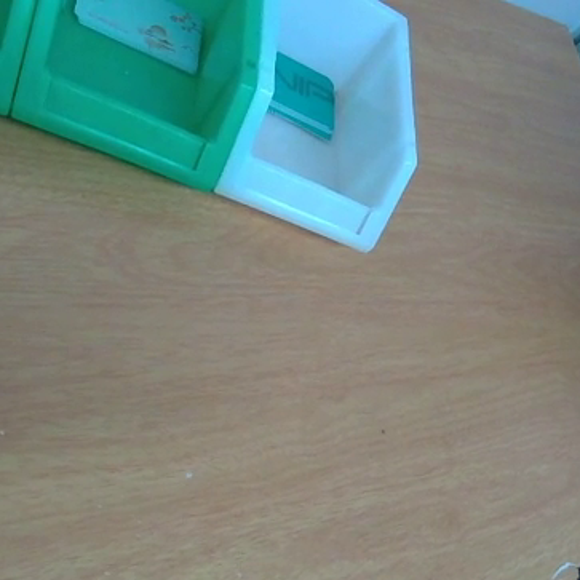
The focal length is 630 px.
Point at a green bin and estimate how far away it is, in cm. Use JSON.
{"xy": [166, 103], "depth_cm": 42.9}
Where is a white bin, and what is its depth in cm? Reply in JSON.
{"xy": [361, 179], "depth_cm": 45.3}
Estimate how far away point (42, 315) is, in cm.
33.5
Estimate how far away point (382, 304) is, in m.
0.464
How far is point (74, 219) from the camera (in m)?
0.363
